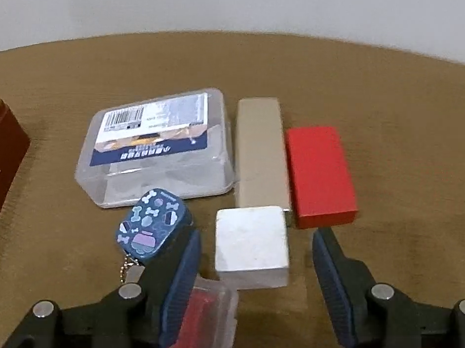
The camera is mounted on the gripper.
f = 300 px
Guess how far the red block @ <322, 190> is from the lens.
Options: 244 millimeters | 146 millimeters
146 millimeters

how wide would u say the white cube is
Options: 59 millimeters | 28 millimeters | 124 millimeters
28 millimeters

Of the small blue keychain tin and the white cube, which sits deeper in the scene?
Options: the white cube | the small blue keychain tin
the small blue keychain tin

